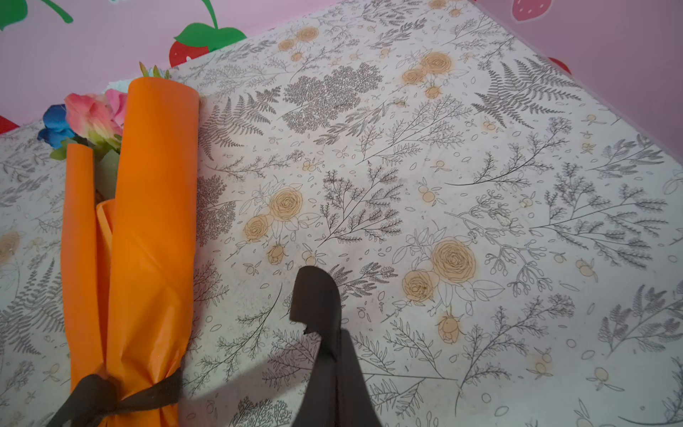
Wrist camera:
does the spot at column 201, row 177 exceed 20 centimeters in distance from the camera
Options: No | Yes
Yes
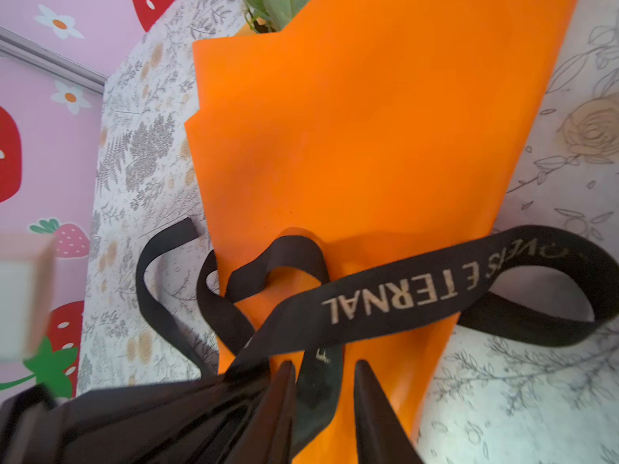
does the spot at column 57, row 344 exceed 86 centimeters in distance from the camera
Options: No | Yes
No
